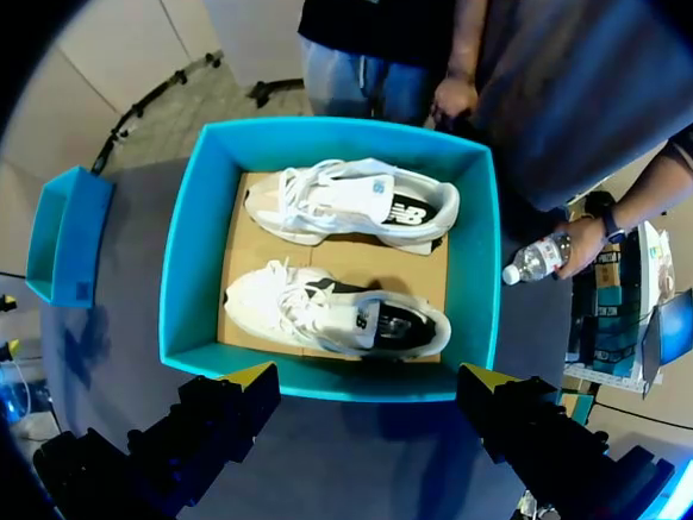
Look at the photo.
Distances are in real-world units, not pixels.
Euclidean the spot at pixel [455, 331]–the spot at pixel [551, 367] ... 28.4 centimeters
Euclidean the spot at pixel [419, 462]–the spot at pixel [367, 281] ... 33.5 centimeters
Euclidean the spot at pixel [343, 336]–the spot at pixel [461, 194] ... 26.2 centimeters
